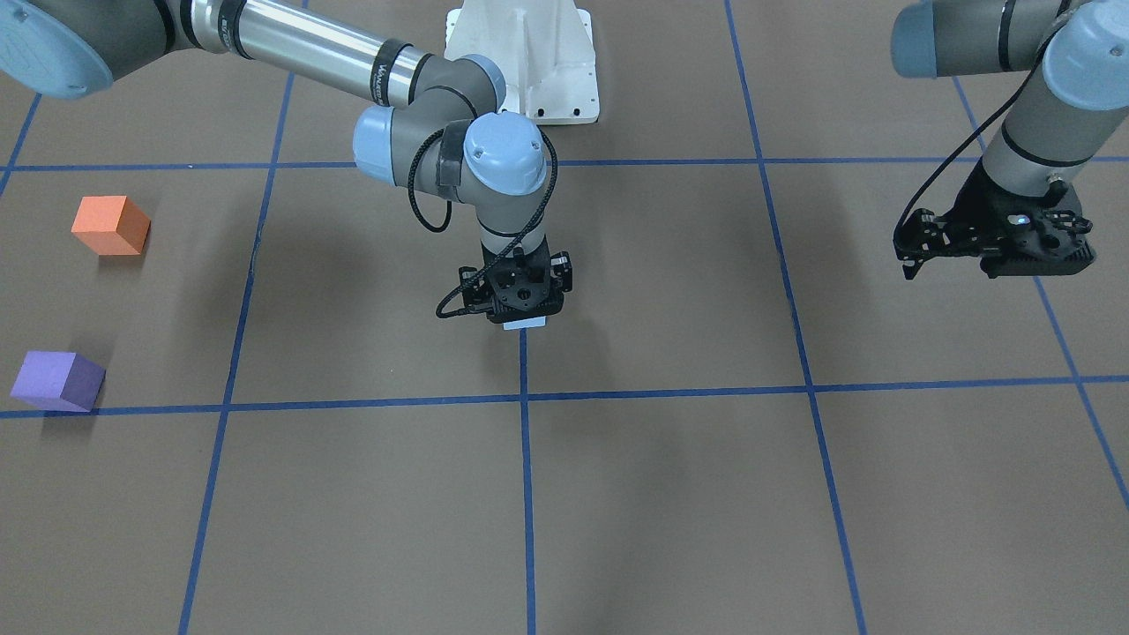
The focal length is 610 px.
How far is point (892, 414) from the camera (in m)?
0.85
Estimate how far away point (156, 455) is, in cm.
77.9
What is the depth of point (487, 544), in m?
0.76
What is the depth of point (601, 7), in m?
1.15
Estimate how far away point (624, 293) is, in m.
0.91
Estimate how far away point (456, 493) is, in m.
0.78
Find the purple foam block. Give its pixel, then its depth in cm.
(63, 380), 75.4 cm
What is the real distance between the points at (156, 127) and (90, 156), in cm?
10.7
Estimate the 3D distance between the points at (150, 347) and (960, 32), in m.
1.03
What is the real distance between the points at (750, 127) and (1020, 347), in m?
0.54
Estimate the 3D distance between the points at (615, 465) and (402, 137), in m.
0.48
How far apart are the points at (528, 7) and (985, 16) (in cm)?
58.4
